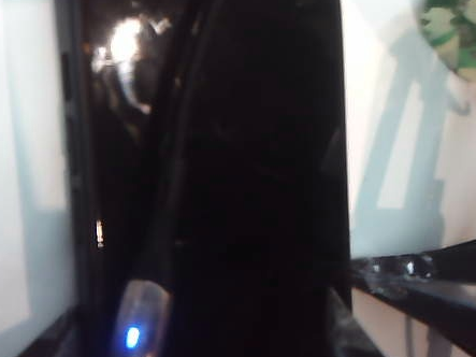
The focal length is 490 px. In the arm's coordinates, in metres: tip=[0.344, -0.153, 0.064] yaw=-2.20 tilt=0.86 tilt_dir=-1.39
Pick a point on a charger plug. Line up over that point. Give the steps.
Charger plug: pixel (139, 339)
Spot straight below the gripper: (176, 306)
Gap right in the image ~ -0.011 m
Gap up in the image ~ -0.004 m
Image right, in the arm's axes = (cos(yaw), sin(yaw)) = (cos(-2.20), sin(-2.20)) = (-0.589, -0.808)
Image up, in the arm's axes = (-sin(yaw), cos(yaw)) = (0.808, -0.589)
Move = gap right * image right + gap up * image up = -0.011 * (-0.589, -0.808) + (-0.004) * (0.808, -0.589) = (0.003, 0.011) m
Target = tip + move = (0.344, -0.153) + (0.003, 0.011) = (0.347, -0.142) m
Length of the move = sqrt(0.003**2 + 0.011**2) = 0.011 m
Lined up already (within 0.02 m)? 0.011 < 0.02, so yes
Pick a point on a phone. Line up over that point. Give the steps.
Phone: pixel (255, 136)
Spot straight below the gripper: (176, 306)
Gap right in the image ~ 0.019 m
Gap up in the image ~ 0.037 m
Image right, in the arm's axes = (cos(yaw), sin(yaw)) = (cos(-2.20), sin(-2.20)) = (-0.589, -0.808)
Image up, in the arm's axes = (-sin(yaw), cos(yaw)) = (0.808, -0.589)
Move = gap right * image right + gap up * image up = 0.019 * (-0.589, -0.808) + 0.037 * (0.808, -0.589) = (0.019, -0.037) m
Target = tip + move = (0.344, -0.153) + (0.019, -0.037) = (0.363, -0.190) m
Length of the move = sqrt(0.019**2 + (-0.037)**2) = 0.042 m
Lined up already (within 0.02 m)? 0.042 >= 0.02, so no
